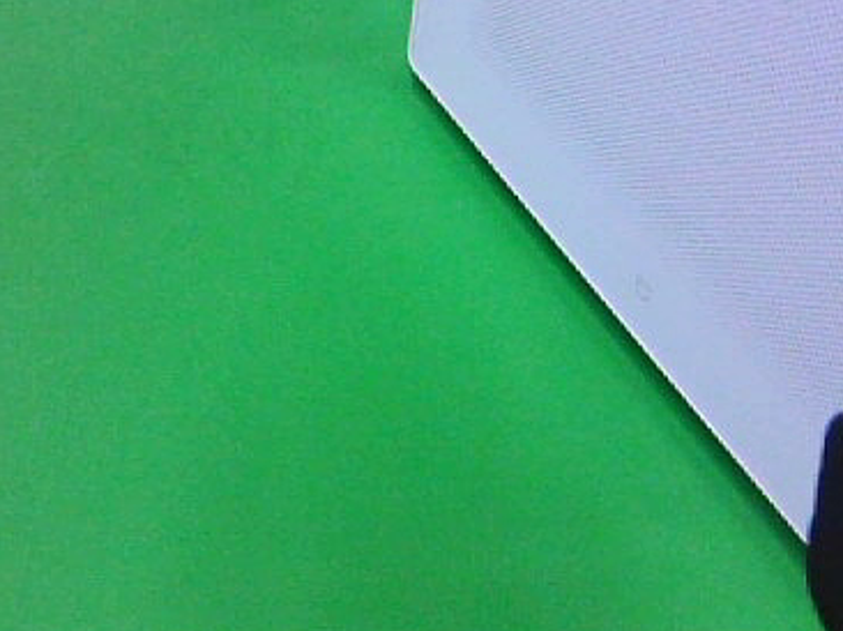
Q: How far ahead of the fingertips, along the gripper's axis, is the green cloth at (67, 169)?
A: Around 343 millimetres forward.
Q: Which way, and how far, should the hand shift sideways to be centered on the green cloth?
A: Best guess: 123 millimetres to the left.
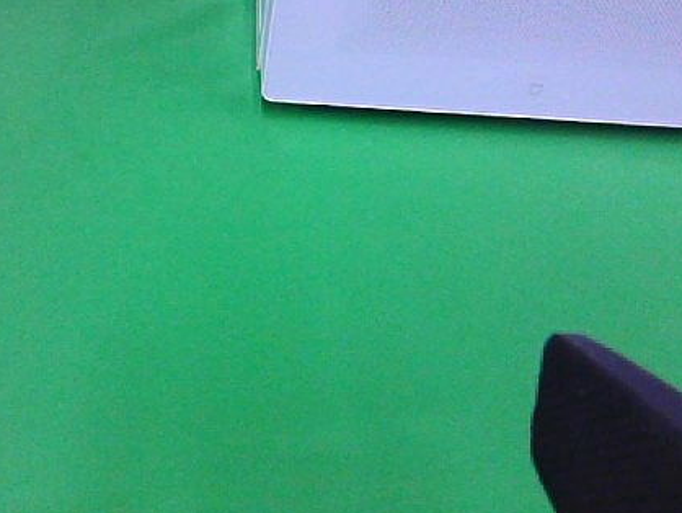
Q: How far ahead of the fingertips, along the gripper's axis, is the green cloth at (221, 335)?
A: Around 243 millimetres forward.
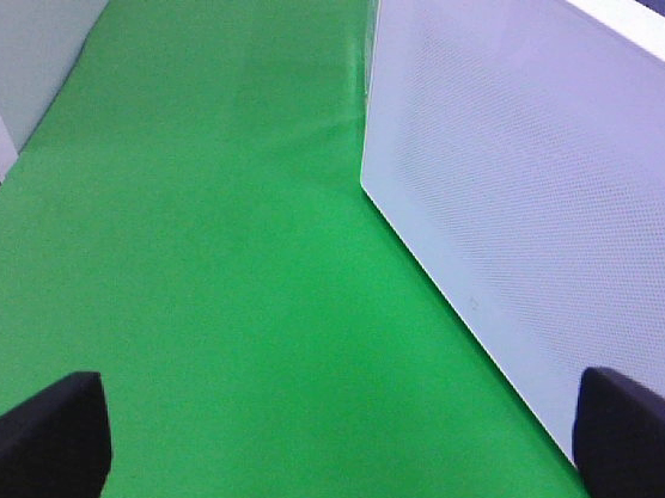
Q: How far ahead of the fingertips, along the gripper's axis, is the green cloth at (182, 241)?
A: Around 370 millimetres forward.
